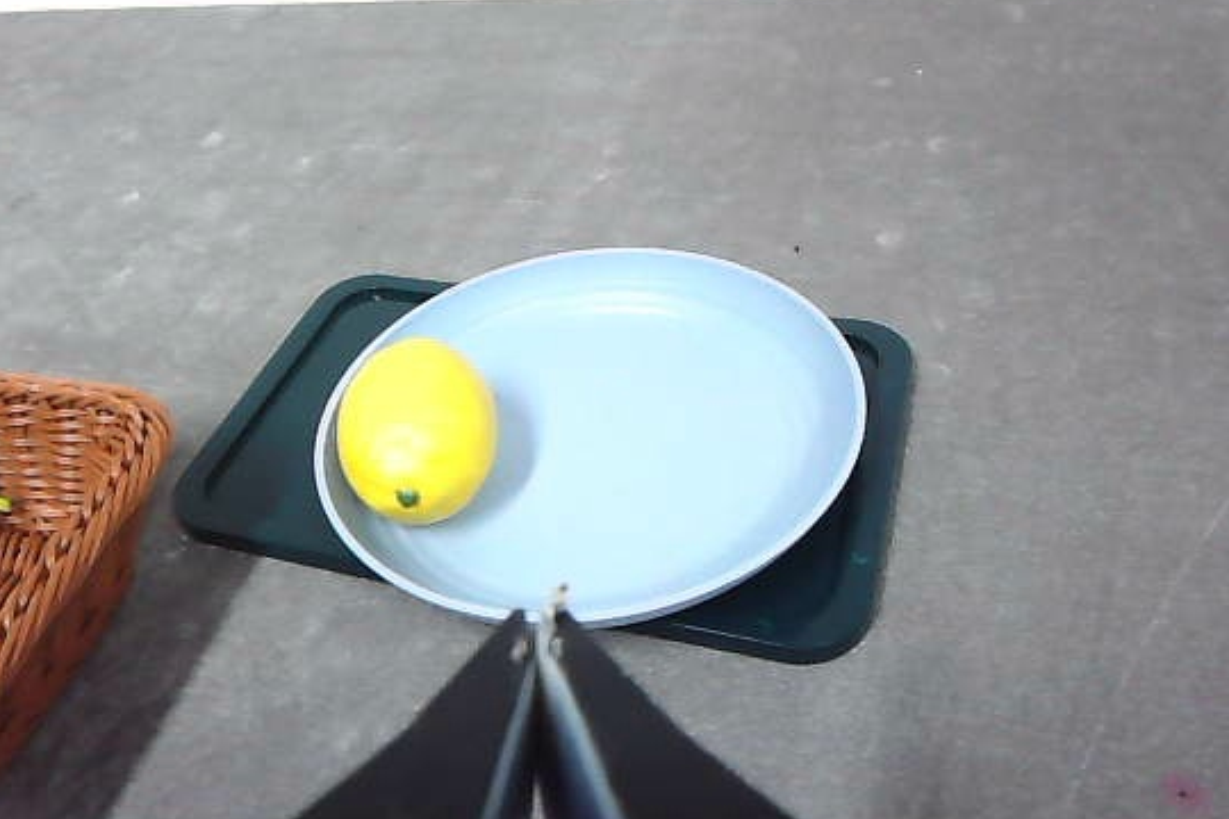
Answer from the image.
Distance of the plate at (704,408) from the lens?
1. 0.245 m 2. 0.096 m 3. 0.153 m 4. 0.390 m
4. 0.390 m
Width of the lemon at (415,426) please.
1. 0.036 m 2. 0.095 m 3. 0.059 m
3. 0.059 m
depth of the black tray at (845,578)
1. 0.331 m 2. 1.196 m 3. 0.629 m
1. 0.331 m
